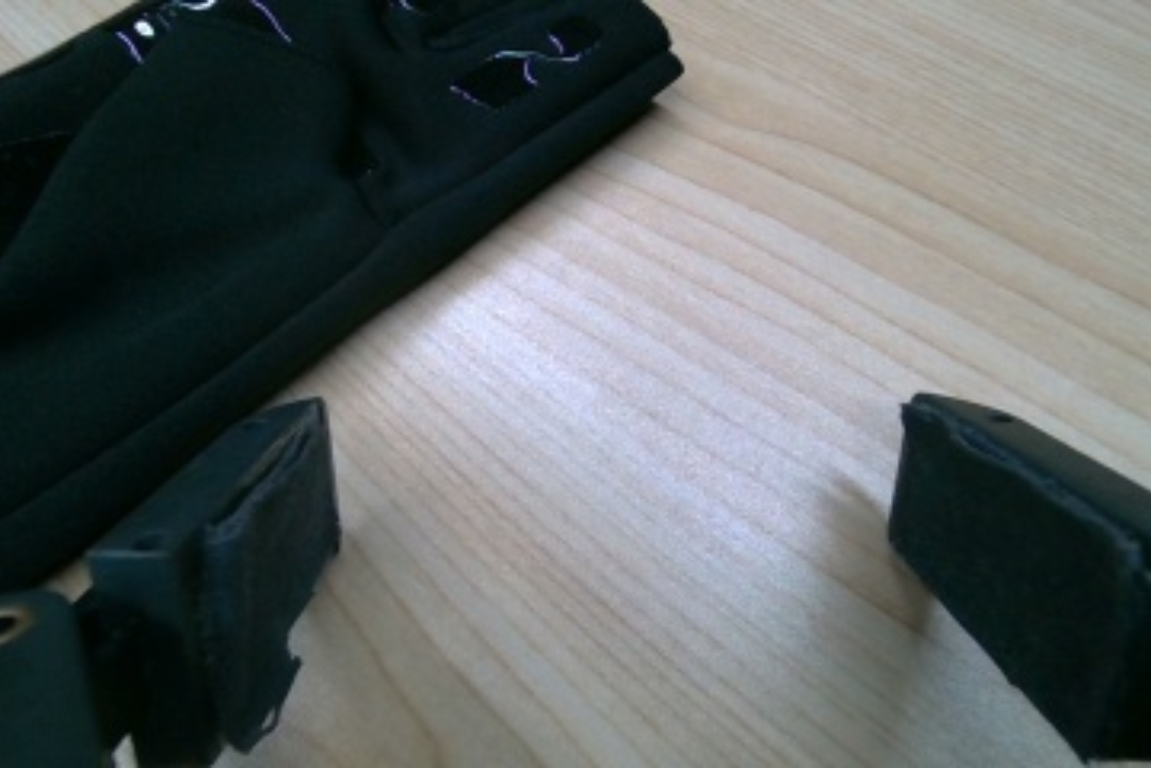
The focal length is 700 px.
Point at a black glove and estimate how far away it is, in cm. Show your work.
Position in the image: (177, 200)
Endpoints: (44, 59), (292, 376)
Span in pixels = √((292 − 44)² + (376 − 59)²) = 402 px
Actual span ≈ 7.2 cm
Distance = focal length × actual span ÷ span in pixels = 700 × 7.2 ÷ 402 = 12.5 cm
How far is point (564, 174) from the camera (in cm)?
13.7
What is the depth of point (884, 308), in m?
0.12
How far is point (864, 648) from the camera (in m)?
0.10
